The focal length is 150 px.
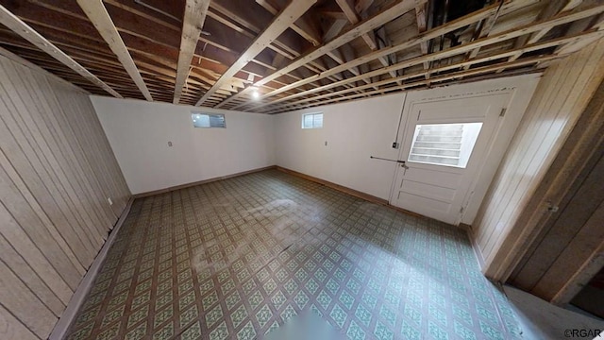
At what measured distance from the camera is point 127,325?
1.30 metres

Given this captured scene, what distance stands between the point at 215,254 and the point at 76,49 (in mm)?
2499

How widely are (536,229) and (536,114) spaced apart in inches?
49.1

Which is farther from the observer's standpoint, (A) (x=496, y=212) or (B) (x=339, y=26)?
(A) (x=496, y=212)

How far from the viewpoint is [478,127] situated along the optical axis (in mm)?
2207

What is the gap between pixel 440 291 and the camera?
160 centimetres

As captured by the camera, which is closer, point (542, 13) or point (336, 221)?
point (542, 13)

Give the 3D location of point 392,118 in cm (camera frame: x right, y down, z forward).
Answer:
(174, -99, 295)

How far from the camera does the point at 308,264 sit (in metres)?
1.88

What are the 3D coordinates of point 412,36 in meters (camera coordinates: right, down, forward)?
(0.92, -1.11, 1.27)

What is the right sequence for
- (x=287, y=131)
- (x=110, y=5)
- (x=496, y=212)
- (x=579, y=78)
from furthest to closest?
(x=287, y=131), (x=496, y=212), (x=579, y=78), (x=110, y=5)

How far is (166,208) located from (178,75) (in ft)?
8.87

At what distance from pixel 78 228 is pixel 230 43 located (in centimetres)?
267

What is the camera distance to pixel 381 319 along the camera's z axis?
4.46ft

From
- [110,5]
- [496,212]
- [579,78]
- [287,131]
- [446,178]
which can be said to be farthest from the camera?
[287,131]

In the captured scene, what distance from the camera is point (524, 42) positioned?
132cm

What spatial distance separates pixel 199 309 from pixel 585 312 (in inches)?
136

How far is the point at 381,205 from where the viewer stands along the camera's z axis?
3.24 m

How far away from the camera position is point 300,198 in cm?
352

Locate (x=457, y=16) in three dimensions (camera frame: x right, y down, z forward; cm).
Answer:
(115, -114, 113)

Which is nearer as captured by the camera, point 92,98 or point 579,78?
point 579,78

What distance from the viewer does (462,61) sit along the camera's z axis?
1551 mm

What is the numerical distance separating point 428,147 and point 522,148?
3.22ft
